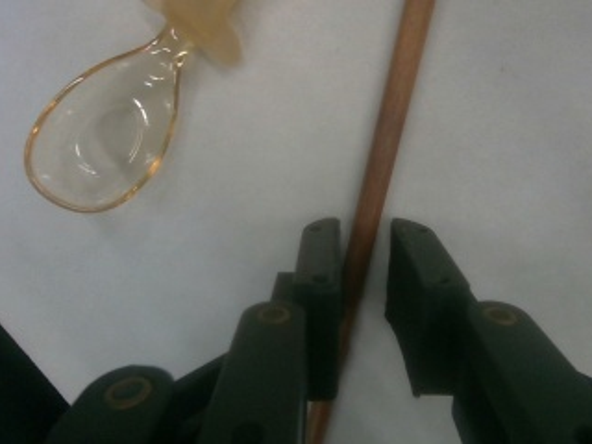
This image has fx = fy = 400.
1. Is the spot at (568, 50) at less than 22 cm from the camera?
Yes.
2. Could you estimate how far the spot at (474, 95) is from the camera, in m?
0.101 m.
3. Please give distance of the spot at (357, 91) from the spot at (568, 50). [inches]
2.2 in.
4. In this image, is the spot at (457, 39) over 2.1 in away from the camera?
Yes.
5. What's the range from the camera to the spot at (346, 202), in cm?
10.8 cm.
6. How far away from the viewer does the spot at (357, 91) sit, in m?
0.105 m.
